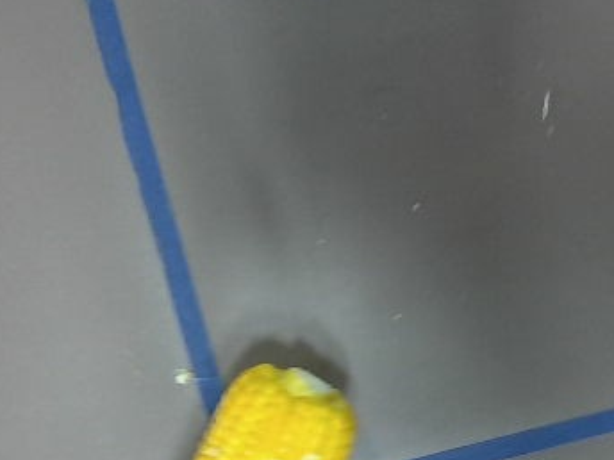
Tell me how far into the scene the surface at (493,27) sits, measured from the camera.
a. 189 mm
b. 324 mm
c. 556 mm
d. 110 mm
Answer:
b
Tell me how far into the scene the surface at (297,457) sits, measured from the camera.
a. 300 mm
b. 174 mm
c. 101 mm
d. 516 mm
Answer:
a
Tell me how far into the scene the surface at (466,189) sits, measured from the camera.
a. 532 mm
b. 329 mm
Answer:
b
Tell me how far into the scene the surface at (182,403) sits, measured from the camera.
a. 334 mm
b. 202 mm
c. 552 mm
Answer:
a
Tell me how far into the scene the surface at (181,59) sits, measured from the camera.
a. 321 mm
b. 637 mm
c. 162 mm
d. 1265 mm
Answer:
a
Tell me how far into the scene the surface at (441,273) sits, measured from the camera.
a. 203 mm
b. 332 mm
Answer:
b
